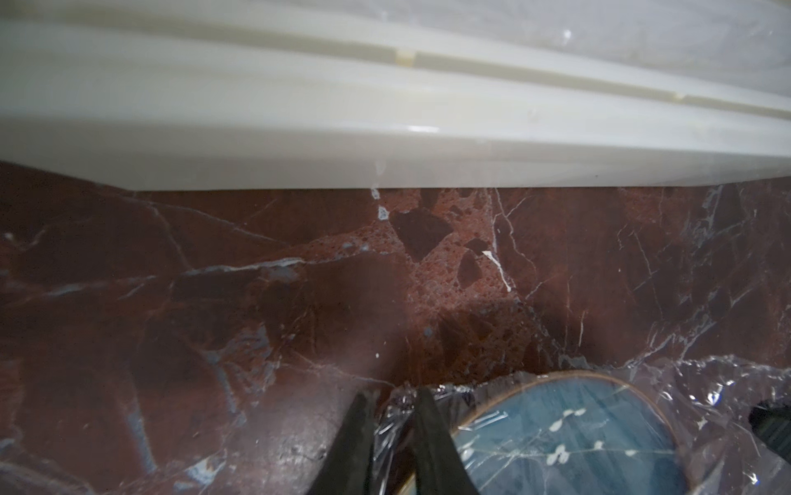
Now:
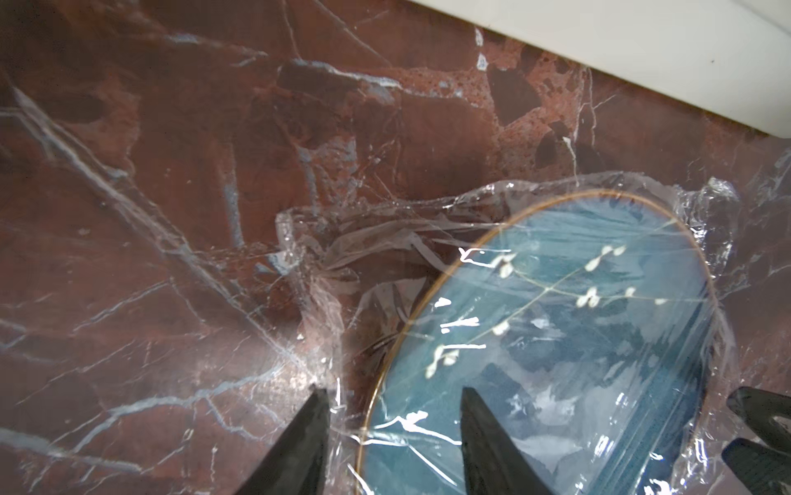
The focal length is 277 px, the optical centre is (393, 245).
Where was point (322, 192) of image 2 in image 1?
[237, 386]
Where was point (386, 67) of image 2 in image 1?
[285, 248]
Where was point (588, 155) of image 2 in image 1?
[512, 259]
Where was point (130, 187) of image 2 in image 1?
[18, 453]
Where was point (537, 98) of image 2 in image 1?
[447, 226]
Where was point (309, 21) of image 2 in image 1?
[196, 232]
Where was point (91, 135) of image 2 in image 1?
out of view
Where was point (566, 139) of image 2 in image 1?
[486, 252]
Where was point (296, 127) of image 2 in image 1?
[198, 333]
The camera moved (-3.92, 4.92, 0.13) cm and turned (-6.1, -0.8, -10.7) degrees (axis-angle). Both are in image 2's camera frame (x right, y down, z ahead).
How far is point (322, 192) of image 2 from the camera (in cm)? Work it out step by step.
Same point in image 1: (237, 386)
Lens distortion: small, but non-square pixels can throw off triangulation
Depth by eye: about 11.5 cm
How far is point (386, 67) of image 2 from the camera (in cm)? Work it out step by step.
Same point in image 1: (285, 248)
Lens distortion: small, but non-square pixels can throw off triangulation
Depth by eye: about 11.4 cm
